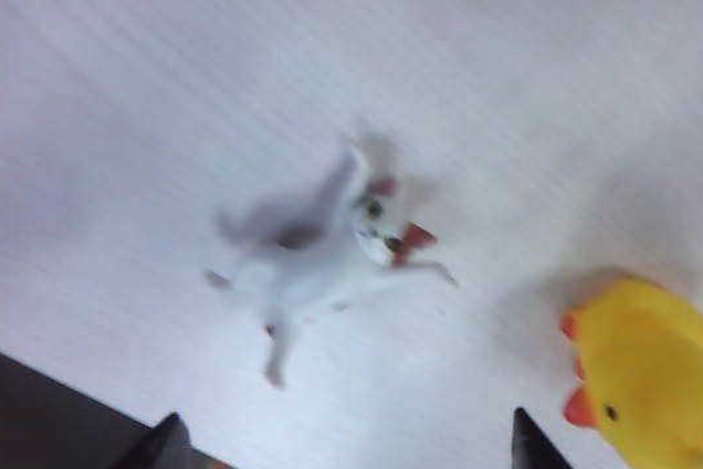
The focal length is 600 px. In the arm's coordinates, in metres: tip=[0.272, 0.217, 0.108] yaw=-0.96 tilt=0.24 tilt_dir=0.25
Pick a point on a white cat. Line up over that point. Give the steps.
White cat: at (358, 256)
Going straight down, the gripper lands at: (361, 231)
Offset right in the picture ≈ -0.001 m
Offset up in the picture ≈ -0.008 m
Picture right, in the arm's axes = (cos(yaw), sin(yaw)) = (cos(-0.96), sin(-0.96)) = (0.574, -0.819)
Picture up, in the arm's axes = (-sin(yaw), cos(yaw)) = (0.819, 0.574)
Move = offset right × picture right + offset up × picture up = -0.001 × (0.574, -0.819) + (-0.008) × (0.819, 0.574) = (-0.007, -0.004) m
Target = tip + move = (0.272, 0.217) + (-0.007, -0.004) = (0.265, 0.213) m
Distance to move = √((-0.007)² + (-0.004)²) = 0.008 m
Already lined up (within 0.02 m)? 0.008 < 0.02, so yes
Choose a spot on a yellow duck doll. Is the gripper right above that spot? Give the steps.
Yellow duck doll: at (656, 394)
Going straight down, the gripper lands at: (361, 231)
Offset right in the picture ≈ 0.071 m
Offset up in the picture ≈ -0.026 m
Picture right, in the arm's axes = (cos(yaw), sin(yaw)) = (cos(-0.96), sin(-0.96)) = (0.574, -0.819)
Picture up, in the arm's axes = (-sin(yaw), cos(yaw)) = (0.819, 0.574)
Move = offset right × picture right + offset up × picture up = 0.071 × (0.574, -0.819) + (-0.026) × (0.819, 0.574) = (0.019, -0.073) m
Target = tip + move = (0.272, 0.217) + (0.019, -0.073) = (0.291, 0.144) m
Distance to move = √(0.019² + (-0.073)²) = 0.075 m
Lined up (within 0.02 m)? 0.075 ≥ 0.02, so no
